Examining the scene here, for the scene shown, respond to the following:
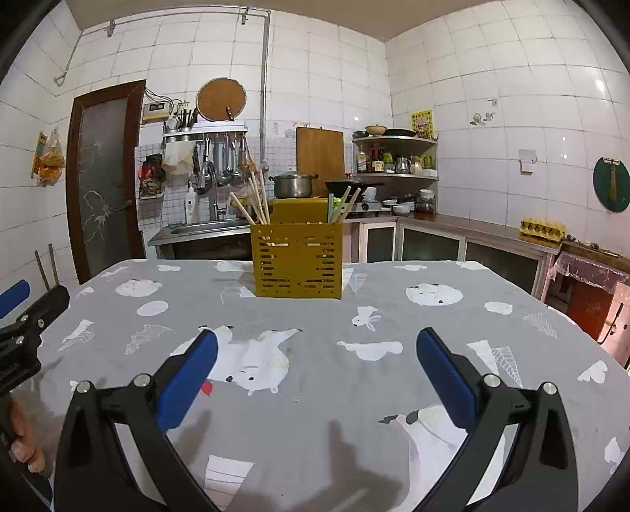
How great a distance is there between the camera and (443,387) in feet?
0.244

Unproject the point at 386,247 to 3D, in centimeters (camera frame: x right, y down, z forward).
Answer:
(49.2, -8.0, 164.5)

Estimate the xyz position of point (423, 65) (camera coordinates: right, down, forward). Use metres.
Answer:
(1.015, -1.816, 1.568)

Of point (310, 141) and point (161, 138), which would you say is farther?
point (310, 141)

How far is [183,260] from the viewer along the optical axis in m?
0.612

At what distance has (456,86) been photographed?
1.386 meters

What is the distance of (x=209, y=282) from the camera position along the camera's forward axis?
18.63 inches

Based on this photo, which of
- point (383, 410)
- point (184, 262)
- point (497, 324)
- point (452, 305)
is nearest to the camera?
point (383, 410)

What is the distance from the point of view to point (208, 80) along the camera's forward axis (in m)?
1.301

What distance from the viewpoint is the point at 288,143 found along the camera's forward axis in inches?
67.91

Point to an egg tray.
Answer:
(541,229)

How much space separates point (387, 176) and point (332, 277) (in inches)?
67.35

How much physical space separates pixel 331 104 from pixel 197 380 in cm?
221.7

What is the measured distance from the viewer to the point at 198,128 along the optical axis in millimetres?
1327

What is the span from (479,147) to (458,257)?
967mm

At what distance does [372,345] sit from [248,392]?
0.157 meters

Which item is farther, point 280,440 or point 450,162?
point 450,162

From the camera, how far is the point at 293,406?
19.1 centimetres
